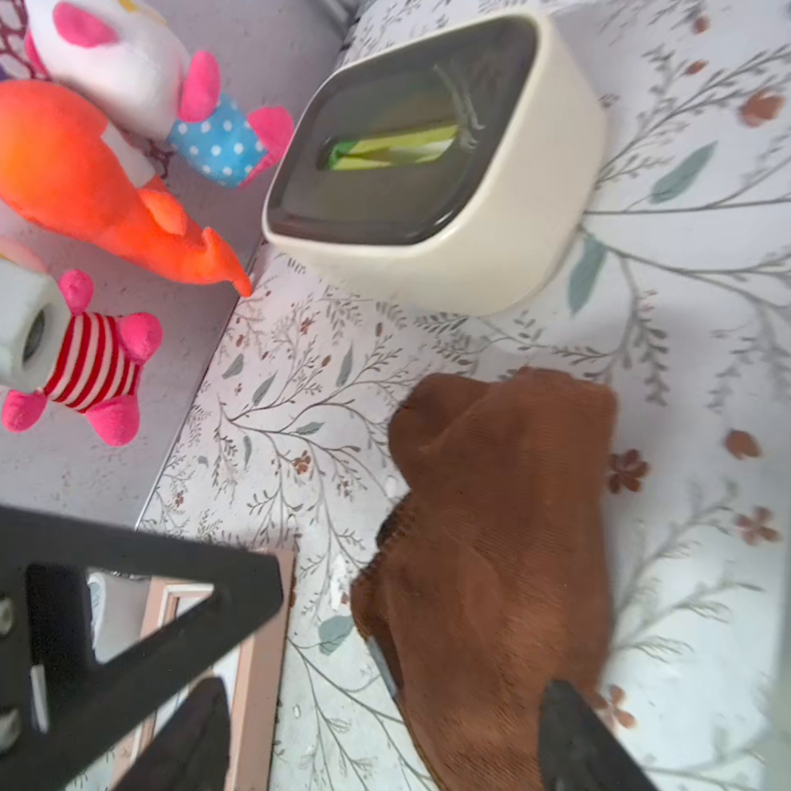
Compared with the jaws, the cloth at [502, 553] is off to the right.
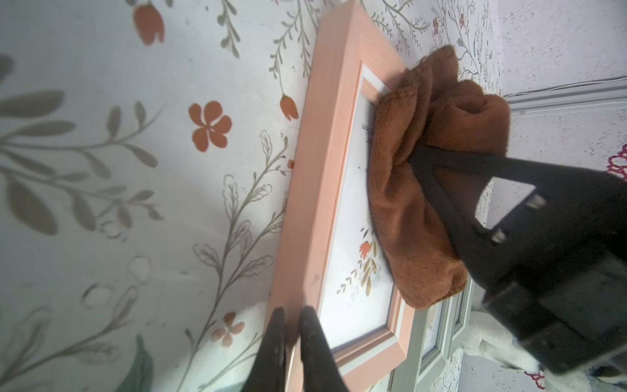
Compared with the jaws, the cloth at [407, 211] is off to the right.
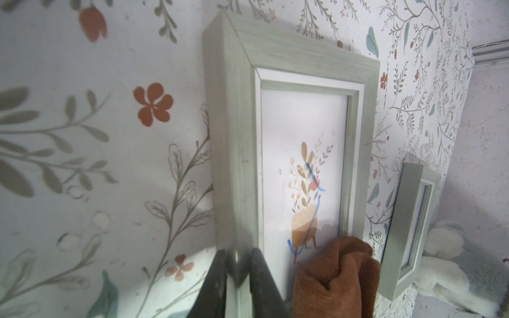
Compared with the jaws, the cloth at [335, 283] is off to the right.
